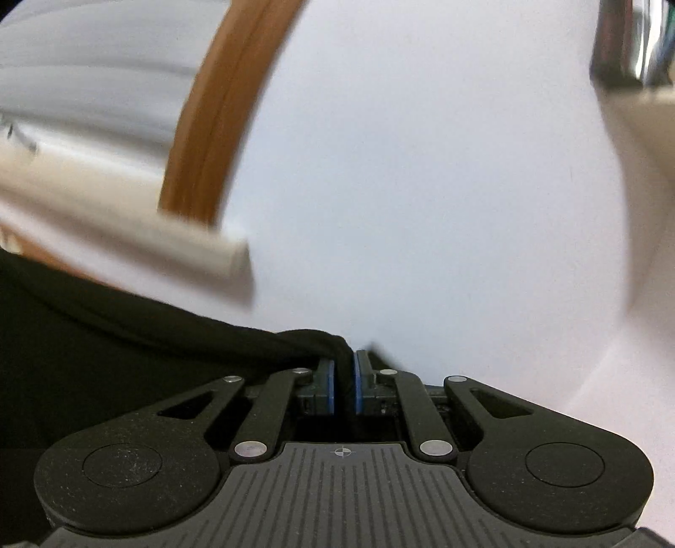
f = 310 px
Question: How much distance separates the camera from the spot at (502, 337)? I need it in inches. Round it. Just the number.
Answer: 17

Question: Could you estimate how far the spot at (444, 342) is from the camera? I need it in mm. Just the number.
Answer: 430

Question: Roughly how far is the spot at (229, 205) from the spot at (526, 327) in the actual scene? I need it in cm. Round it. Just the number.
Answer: 46

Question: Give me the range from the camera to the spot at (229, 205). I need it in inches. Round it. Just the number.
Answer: 13

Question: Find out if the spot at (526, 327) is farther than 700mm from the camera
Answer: no

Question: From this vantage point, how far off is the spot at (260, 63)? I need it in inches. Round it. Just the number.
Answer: 11

